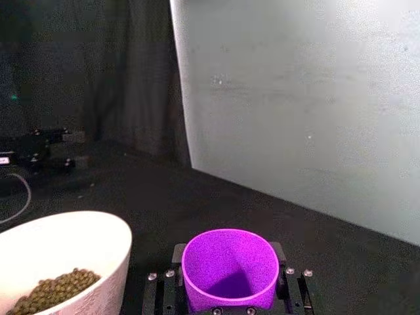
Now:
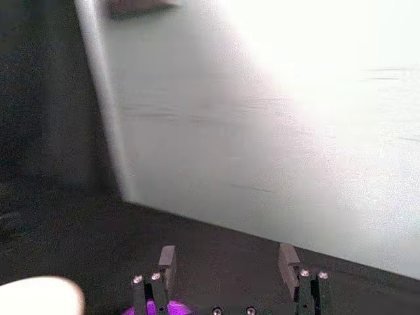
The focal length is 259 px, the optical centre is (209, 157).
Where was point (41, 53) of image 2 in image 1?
[126, 26]
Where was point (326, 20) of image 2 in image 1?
out of view
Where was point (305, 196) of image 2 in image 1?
[398, 187]
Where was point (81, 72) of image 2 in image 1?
[159, 45]
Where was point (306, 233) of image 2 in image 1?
[395, 232]
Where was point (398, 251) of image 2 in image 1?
out of view
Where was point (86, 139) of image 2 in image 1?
[159, 112]
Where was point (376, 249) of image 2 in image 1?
out of view
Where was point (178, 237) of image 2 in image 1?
[241, 207]
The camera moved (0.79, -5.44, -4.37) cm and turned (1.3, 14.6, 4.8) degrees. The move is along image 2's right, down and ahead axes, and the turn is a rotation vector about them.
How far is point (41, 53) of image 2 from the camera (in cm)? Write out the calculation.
In image 1: (126, 26)
Lens distortion: small
Without the rotation = (126, 26) rotated by (-1.3, -14.6, -4.8) degrees = (34, 28)
Shift in y = 28 - 53 = -25 px
Pixels from centre = 28 - 157 = -129 px
Depth = (focal length * move down - pixels from centre * move ahead) / shift = (259 * (-5.44) - (-129) * (-4.37)) / (-25) = (-1408.96 - 563.73) / (-25) = -1972.69 / (-25) = 78.9 cm
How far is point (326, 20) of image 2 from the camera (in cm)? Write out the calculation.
In image 1: out of view, so can't triangulate
Depth ≈ 56.7 cm
